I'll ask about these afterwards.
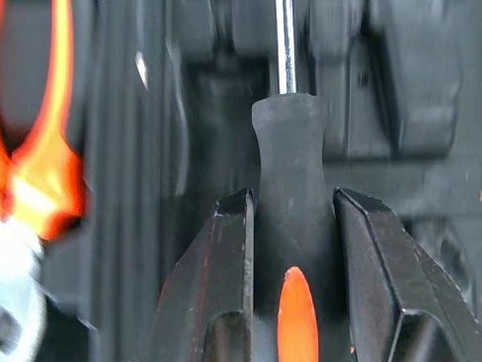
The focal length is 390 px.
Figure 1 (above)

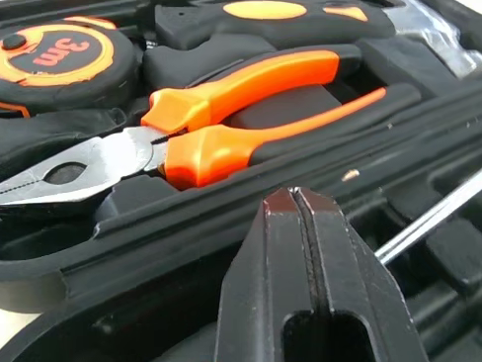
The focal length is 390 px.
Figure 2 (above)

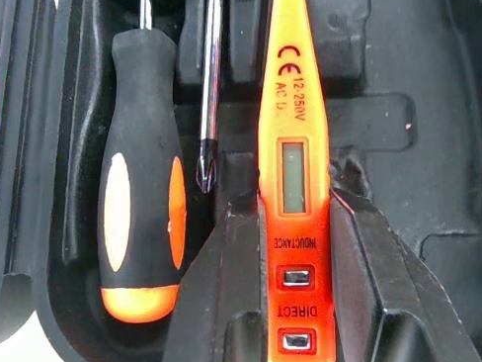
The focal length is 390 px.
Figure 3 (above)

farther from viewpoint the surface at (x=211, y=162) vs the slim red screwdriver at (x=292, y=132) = surface at (x=211, y=162)
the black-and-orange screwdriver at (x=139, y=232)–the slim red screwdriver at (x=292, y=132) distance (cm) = 4.6
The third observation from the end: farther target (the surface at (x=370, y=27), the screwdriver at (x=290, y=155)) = surface at (x=370, y=27)
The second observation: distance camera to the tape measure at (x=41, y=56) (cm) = 14.8
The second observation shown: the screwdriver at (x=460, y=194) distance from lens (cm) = 12.1
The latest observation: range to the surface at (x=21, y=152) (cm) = 10.4
